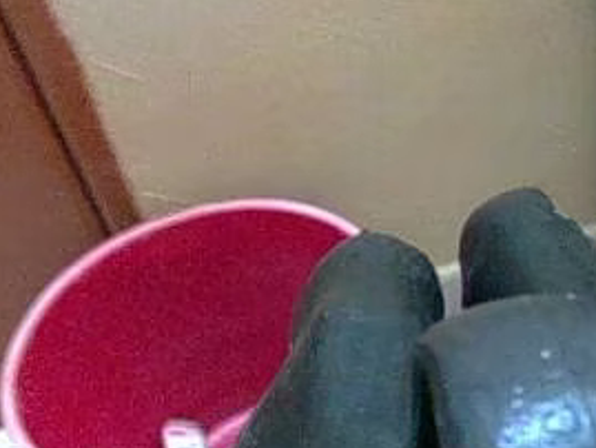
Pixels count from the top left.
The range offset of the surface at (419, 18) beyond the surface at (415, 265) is 0.636 metres.
